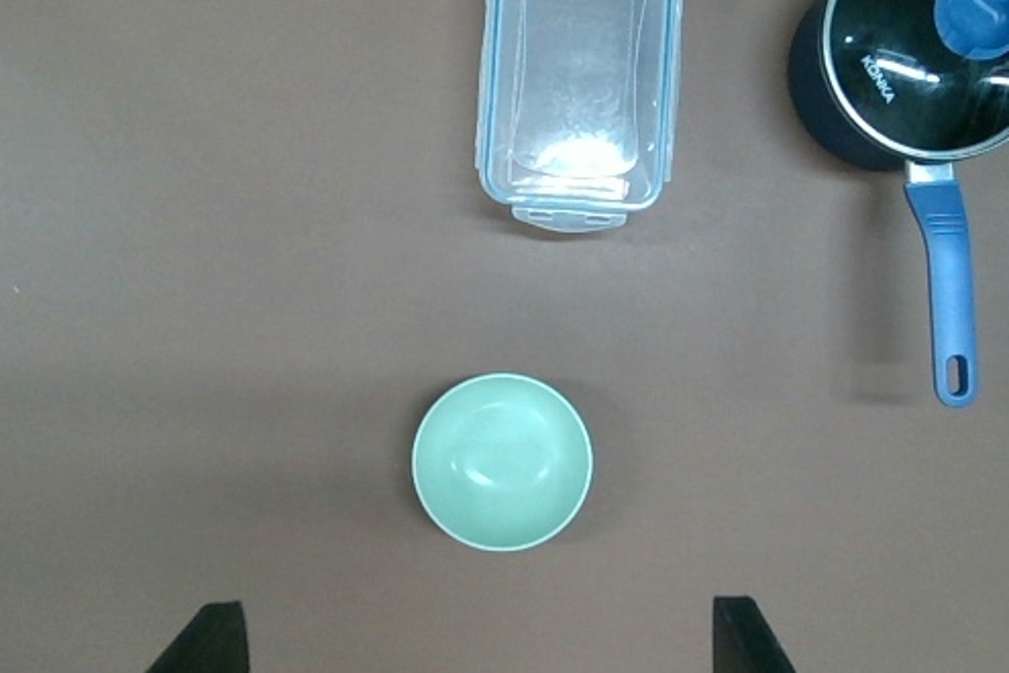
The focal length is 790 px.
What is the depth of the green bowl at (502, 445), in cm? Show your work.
Actual size ≈ 13.5 cm
Edges: (439, 525), (565, 400)
Size in pixels = √((565 - 439)² + (525 - 400)²) = 177 px
Distance from the camera = focal length · actual size / size in pixels = 790 · 13.5 / 177 = 60.3 cm
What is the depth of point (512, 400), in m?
0.629
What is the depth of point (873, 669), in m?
0.649
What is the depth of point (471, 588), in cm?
64.3
